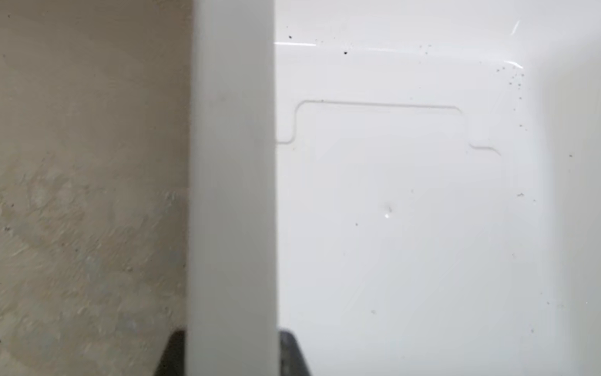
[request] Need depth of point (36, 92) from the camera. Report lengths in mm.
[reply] 224
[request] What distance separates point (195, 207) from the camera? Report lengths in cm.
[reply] 7.8
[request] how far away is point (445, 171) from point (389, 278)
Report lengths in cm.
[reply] 5.8
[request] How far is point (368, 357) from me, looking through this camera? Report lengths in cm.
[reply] 25.8
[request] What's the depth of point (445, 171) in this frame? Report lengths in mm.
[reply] 275
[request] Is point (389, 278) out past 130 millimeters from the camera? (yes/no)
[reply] yes
